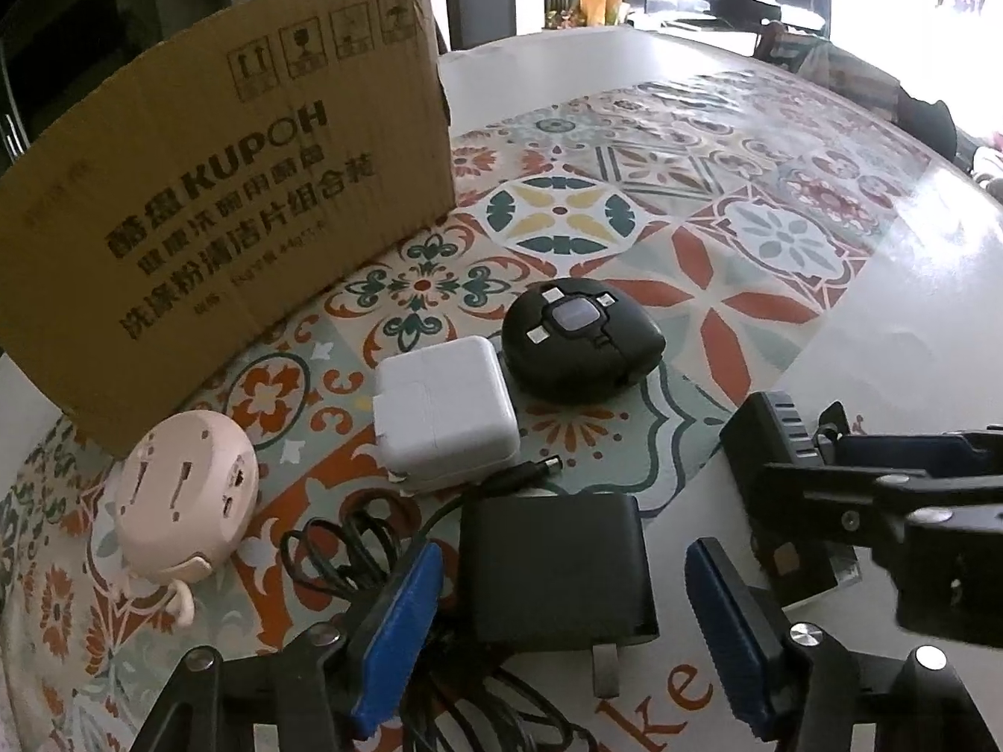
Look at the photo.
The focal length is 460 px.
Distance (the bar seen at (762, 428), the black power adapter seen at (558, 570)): 79 mm.
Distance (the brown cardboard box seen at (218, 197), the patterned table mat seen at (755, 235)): 270 mm.
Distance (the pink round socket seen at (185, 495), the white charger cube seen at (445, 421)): 95 mm.
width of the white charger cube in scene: 43 mm.
